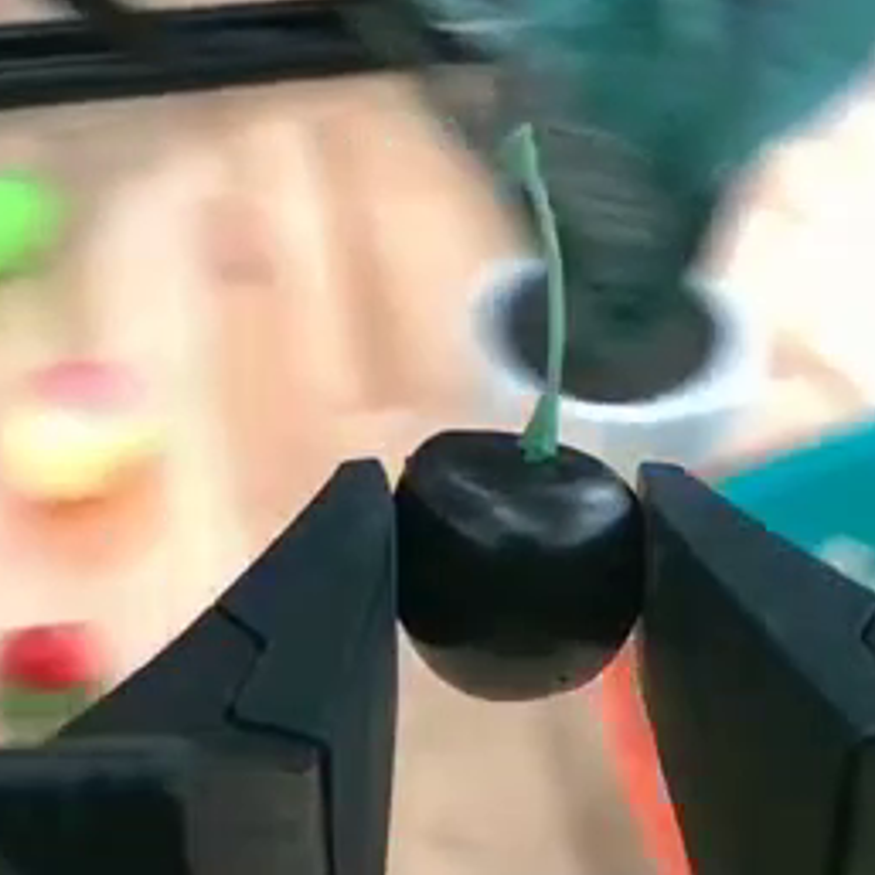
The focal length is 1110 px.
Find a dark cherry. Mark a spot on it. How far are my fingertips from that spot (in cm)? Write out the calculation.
Where the fingertips would meet: at (544, 513), depth ≈ 10.9 cm
Dark cherry: at (519, 532), depth ≈ 9.8 cm
Forward = object depth − fingertip depth = 9.8 − 10.9 = -1.1 cm
Right of the fingertips ≈ -0.3 cm
Down from the fingertips ≈ 0.0 cm
Total distance = √(forward² + right² + down²) = √((-1.1)² + (-0.3)² + 0.0²) = 1.1 cm
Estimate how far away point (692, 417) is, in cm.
35.2
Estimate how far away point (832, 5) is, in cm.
29.8
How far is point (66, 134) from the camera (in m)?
0.602
